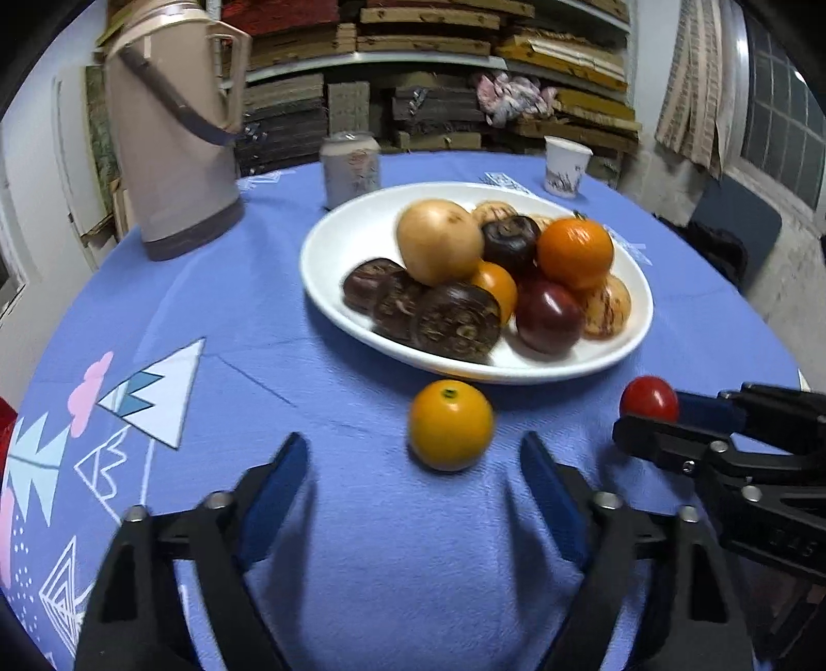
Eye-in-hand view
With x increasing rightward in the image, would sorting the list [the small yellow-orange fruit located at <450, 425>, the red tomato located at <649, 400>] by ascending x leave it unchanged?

yes

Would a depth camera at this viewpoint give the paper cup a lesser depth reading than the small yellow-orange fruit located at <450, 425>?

no

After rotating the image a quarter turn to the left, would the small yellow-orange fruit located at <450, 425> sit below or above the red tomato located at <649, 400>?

below

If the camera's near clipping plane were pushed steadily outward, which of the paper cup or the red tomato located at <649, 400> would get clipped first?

the red tomato

